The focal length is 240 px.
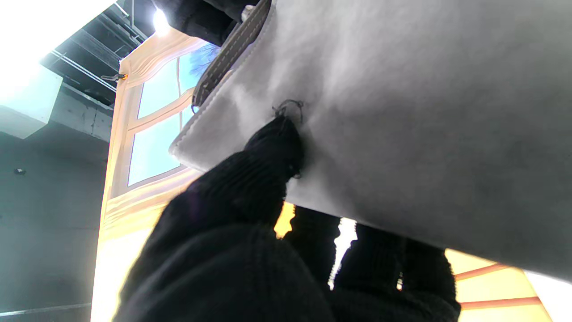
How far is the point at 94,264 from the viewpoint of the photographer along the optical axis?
2037mm

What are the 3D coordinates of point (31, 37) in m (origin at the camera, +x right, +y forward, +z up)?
(-1.094, 1.028, 0.541)

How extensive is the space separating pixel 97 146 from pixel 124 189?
2.121 metres

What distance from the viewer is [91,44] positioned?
2.390 metres

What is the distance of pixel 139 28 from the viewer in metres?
3.184

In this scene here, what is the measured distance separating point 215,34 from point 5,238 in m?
2.422

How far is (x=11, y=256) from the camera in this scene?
1623 millimetres

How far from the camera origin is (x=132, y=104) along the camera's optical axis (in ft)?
3.135

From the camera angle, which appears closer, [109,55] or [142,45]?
[142,45]

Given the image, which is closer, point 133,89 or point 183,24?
point 183,24

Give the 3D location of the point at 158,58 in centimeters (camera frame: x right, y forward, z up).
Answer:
(-52.5, 101.0, 43.5)

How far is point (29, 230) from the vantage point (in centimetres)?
176.7

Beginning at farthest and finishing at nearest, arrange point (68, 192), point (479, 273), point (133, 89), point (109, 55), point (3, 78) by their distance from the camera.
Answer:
1. point (109, 55)
2. point (68, 192)
3. point (3, 78)
4. point (133, 89)
5. point (479, 273)

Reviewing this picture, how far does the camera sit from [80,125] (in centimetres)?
223.2

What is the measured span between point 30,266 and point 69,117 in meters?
1.245

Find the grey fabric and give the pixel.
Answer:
[425, 112]

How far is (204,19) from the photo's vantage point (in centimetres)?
20.6

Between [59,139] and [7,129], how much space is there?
48.4 centimetres
